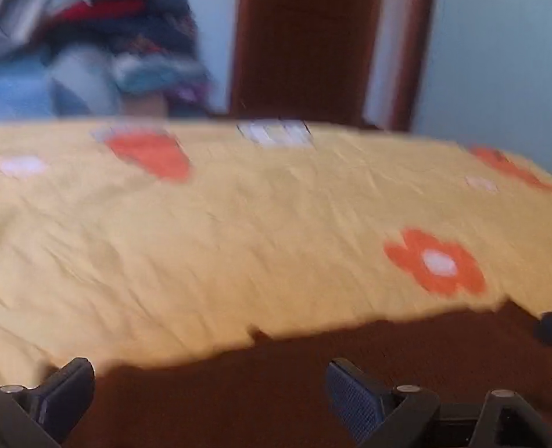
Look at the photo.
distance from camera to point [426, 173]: 0.566 m
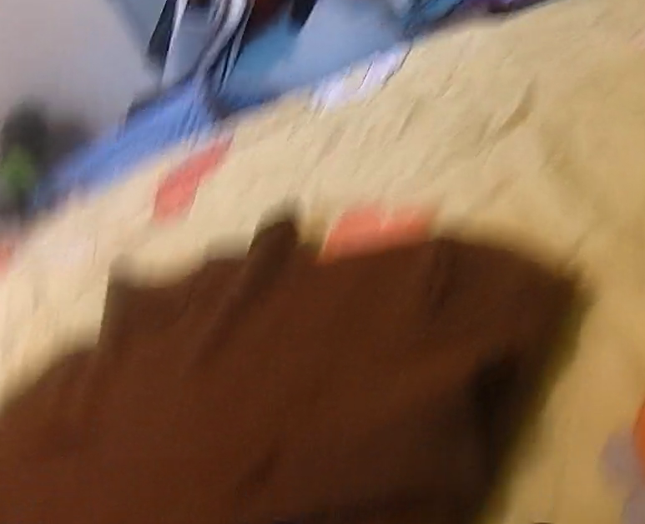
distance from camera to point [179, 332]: 0.345 m
